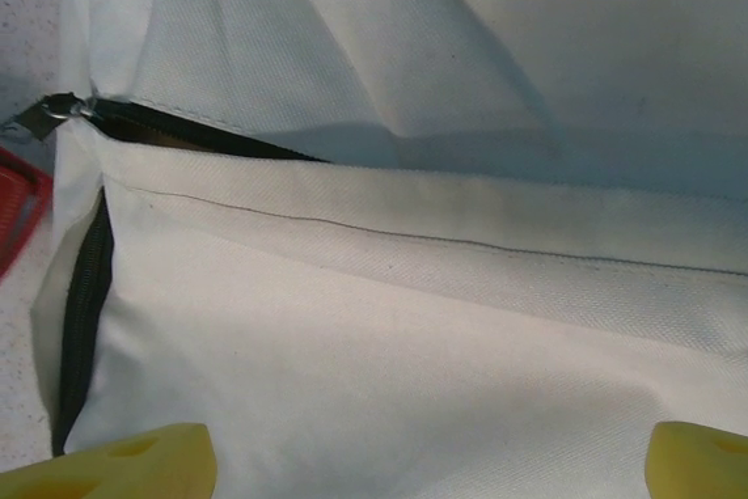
Query: Measure the gap from the fingertips to the white fabric @ <432, 364>. Answer in centimeters. Tell me briefly.
Result: Something like 10.1 cm.
